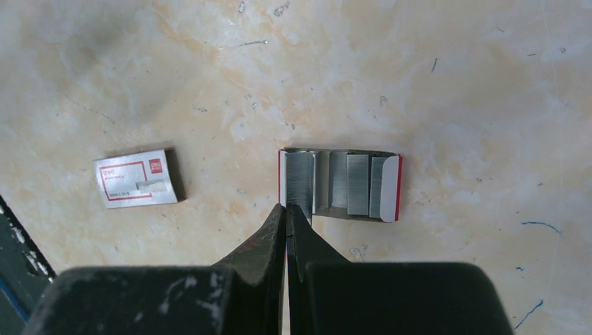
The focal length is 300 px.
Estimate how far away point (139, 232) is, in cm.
24.3
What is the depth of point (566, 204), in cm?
15.6
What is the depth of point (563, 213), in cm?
15.7
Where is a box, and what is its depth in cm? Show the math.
Pixel: (138, 177)
Endpoints: (134, 153), (143, 204)
Size in the image = √((143 - 134)² + (204 - 153)²) = 52 px
Real size ≈ 3.8 cm
Depth = focal length · real size / size in the image = 300 · 3.8 / 52 = 21.9 cm
